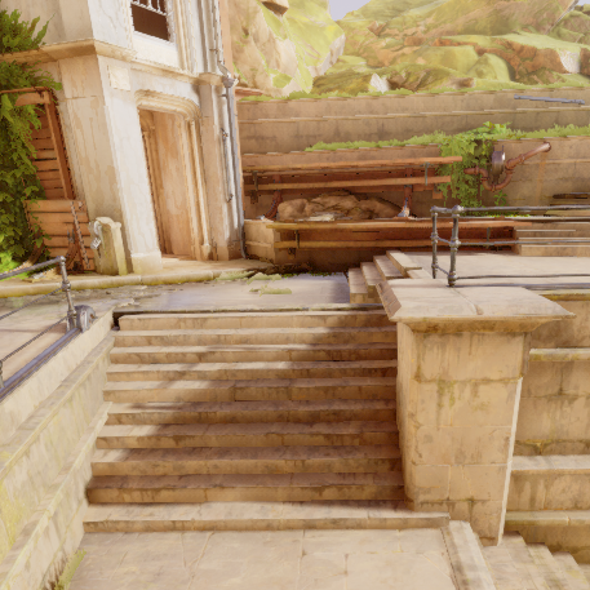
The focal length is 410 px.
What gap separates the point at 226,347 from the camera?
6441 millimetres

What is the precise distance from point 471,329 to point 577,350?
158 cm

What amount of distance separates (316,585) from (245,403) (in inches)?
99.0

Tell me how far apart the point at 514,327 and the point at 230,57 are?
1120 cm

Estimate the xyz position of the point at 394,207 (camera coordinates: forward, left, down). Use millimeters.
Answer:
(12086, -2941, -2485)

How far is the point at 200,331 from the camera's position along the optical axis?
267 inches

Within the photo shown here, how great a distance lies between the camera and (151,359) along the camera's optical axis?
6.45m

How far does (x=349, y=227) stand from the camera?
9.26m

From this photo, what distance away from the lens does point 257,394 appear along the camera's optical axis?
18.8ft

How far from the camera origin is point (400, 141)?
13.0 metres

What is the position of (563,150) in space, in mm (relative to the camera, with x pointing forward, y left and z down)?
(10394, -6955, -3691)

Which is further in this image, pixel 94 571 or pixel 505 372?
pixel 94 571

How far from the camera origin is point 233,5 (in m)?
15.9

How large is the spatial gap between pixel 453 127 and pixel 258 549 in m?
12.6

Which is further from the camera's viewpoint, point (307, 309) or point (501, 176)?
point (501, 176)

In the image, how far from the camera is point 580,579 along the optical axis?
14.2 feet

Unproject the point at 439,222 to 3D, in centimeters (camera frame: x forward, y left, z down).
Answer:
(916, -327, -158)

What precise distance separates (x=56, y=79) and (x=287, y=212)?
5.84m

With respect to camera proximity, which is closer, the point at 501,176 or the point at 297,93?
the point at 501,176

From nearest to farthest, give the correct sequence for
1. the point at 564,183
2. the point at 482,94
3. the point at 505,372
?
the point at 505,372
the point at 564,183
the point at 482,94

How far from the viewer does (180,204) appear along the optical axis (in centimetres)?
1294

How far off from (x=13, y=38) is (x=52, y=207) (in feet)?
11.2

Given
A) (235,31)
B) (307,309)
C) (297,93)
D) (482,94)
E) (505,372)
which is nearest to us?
(505,372)
